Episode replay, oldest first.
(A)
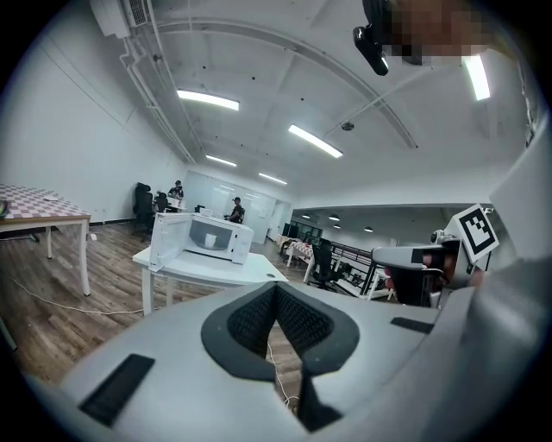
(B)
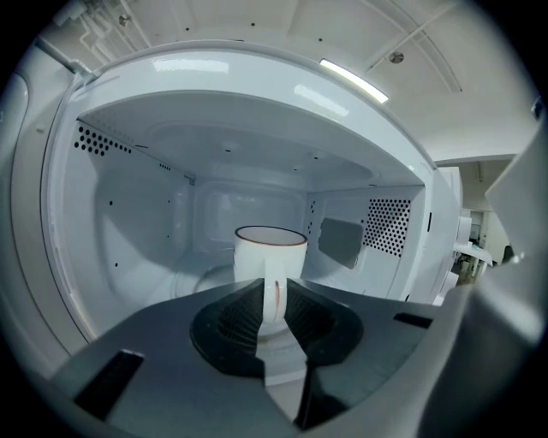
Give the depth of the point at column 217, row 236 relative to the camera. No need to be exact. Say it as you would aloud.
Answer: Thirty centimetres.
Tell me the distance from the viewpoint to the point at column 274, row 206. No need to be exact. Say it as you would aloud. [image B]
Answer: Thirty-three centimetres.
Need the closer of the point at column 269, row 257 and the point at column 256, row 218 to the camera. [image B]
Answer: The point at column 269, row 257.
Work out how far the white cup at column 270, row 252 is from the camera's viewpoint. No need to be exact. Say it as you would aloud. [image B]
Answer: Ten centimetres.
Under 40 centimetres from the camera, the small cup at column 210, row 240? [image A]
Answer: No.
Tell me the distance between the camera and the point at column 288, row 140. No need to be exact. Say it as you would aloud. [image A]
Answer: Three hundred seventy-eight centimetres.
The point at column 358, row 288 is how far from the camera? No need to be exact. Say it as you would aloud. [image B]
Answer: Sixteen centimetres.
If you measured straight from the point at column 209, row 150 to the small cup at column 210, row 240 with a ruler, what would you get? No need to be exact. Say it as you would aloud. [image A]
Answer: Five hundred eighty-six centimetres.
